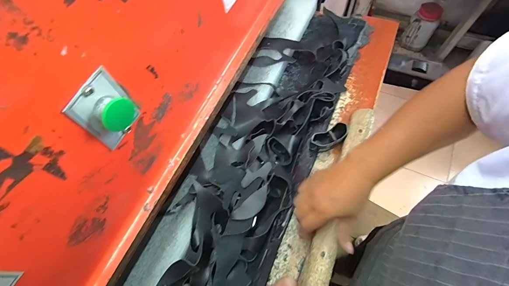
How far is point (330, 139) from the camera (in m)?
0.507
